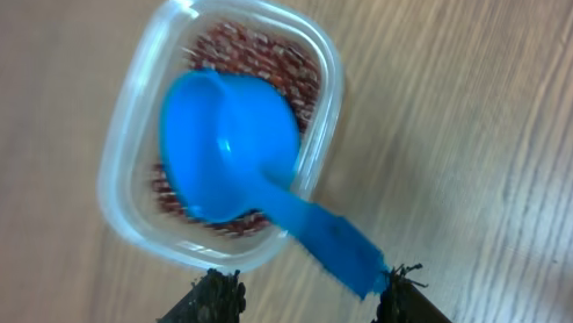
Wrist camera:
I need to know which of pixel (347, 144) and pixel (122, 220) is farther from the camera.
pixel (347, 144)
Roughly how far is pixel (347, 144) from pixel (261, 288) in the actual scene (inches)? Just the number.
5.1
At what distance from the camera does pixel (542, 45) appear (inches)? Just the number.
10.7
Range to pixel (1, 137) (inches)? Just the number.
12.1
